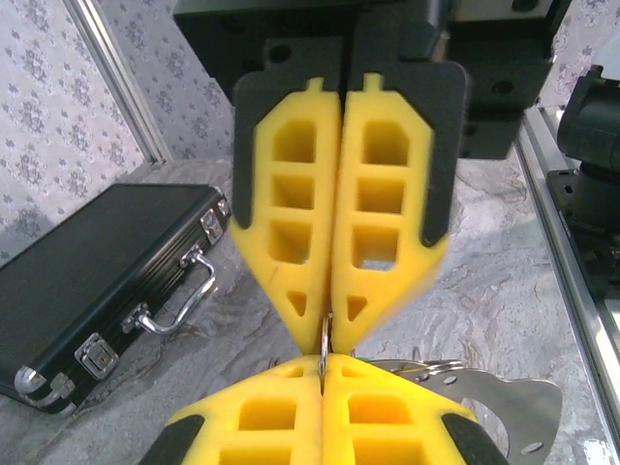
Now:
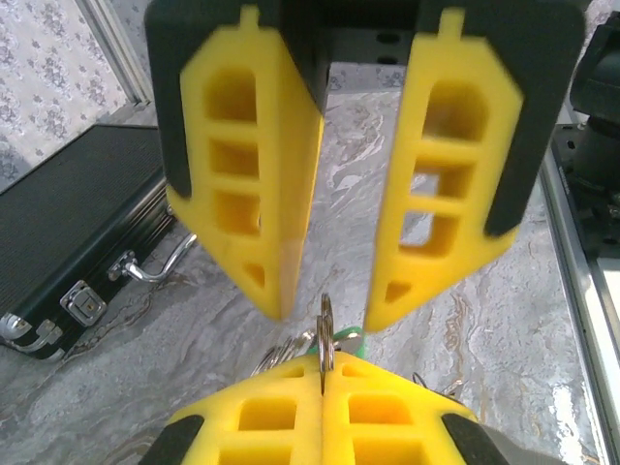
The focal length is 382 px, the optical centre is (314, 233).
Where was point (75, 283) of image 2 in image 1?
[89, 335]
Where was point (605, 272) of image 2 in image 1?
[614, 314]
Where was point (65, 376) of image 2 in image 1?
[75, 431]
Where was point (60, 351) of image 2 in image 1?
[71, 405]
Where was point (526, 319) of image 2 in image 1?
[537, 363]
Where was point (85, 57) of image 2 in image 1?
[108, 123]
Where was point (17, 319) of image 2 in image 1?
[33, 372]
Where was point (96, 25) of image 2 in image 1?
[119, 95]
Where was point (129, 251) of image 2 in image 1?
[142, 303]
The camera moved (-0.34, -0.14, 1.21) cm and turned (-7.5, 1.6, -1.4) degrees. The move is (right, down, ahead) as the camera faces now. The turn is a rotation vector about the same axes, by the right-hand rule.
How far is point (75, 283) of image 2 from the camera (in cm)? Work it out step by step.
Match in image 1: (89, 335)
Lens distortion: small
With the camera's turn undone = (89, 335) rotated by (7.5, -1.6, 1.4) degrees = (78, 279)
Shift in y = 279 - 283 = -4 px, too small to triangulate
Depth: about 33.2 cm
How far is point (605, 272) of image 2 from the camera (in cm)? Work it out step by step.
Match in image 1: (614, 314)
Lens distortion: small
With the camera's turn undone = (614, 314) rotated by (7.5, -1.6, 1.4) degrees = (590, 269)
Shift in x = 590 - 605 = -15 px
Pixels from centre = 590 - 314 = 276 px
Depth = (focal length * move right - pixels from centre * move ahead) / shift = (382 * (-0.34) - 276 * 1.21) / (-15) = (-129.88 - 333.96) / (-15) = -463.84 / (-15) = 30.9 cm
